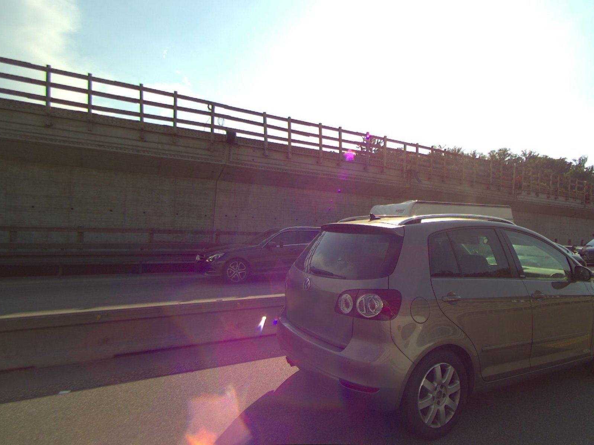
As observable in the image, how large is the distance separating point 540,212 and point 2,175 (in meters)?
32.8

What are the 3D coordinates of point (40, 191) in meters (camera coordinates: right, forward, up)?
(-8.79, 13.13, 1.01)

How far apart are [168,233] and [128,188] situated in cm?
223

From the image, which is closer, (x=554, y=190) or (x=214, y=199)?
(x=214, y=199)

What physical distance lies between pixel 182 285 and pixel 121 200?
7.08m

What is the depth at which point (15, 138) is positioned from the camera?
1201cm

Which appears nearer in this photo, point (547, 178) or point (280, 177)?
point (280, 177)

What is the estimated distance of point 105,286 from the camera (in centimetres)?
831

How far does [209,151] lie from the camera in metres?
14.7

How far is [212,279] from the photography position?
9623 millimetres

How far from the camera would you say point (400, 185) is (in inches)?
774

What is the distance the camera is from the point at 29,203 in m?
13.0

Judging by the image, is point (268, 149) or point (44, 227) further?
point (268, 149)

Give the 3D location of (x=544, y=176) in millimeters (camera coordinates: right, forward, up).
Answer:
(18304, 26041, 3291)

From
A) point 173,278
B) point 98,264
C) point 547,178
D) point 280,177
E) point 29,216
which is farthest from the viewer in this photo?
point 547,178

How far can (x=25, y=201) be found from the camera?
12.9 metres

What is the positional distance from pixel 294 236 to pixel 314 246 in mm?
138

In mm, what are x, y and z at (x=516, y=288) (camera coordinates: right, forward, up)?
(1922, 3086, -554)

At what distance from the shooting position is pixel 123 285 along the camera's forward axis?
847 centimetres

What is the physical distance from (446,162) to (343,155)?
23.1 ft

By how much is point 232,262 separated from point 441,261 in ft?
23.5

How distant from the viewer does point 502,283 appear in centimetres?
300

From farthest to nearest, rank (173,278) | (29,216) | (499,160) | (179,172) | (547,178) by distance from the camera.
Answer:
1. (547,178)
2. (499,160)
3. (179,172)
4. (29,216)
5. (173,278)
